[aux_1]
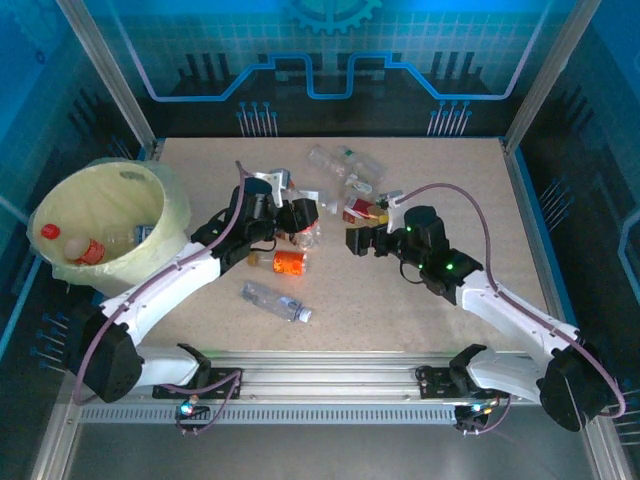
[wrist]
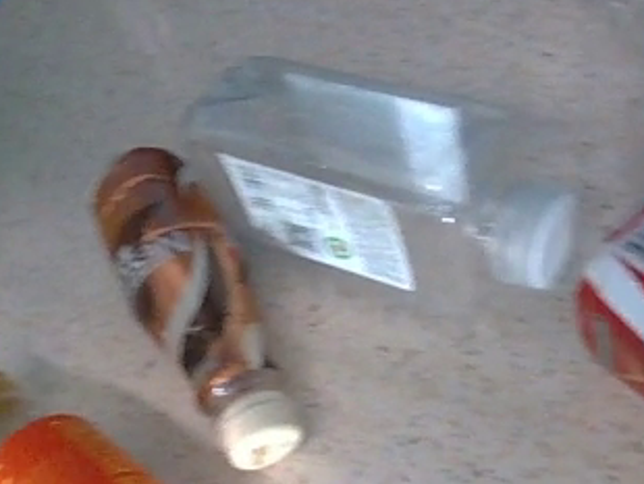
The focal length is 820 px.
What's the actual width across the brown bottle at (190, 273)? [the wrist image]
Roughly 50 millimetres.
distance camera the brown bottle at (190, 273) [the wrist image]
Roughly 349 millimetres.
